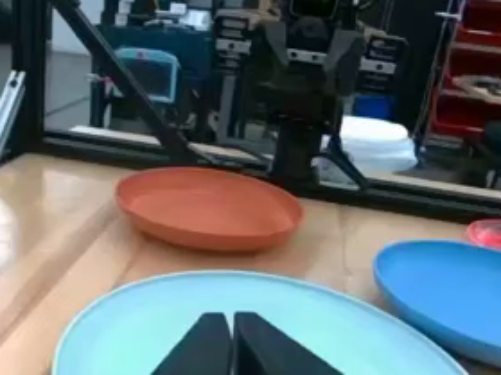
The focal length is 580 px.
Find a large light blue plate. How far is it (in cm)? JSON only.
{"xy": [126, 331], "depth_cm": 39.3}
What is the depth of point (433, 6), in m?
3.408
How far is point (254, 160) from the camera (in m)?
0.787
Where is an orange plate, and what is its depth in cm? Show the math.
Location: (210, 210)
Edge pixels: (118, 202), (300, 216)
Apparent span = sqrt((300 - 118)^2 + (216 - 202)^2) = 183 px
True span: about 18.8 cm
Distance from the camera = focal length * true span / apparent span = 580 * 18.8 / 183 = 59.6 cm
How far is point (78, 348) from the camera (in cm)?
36.5
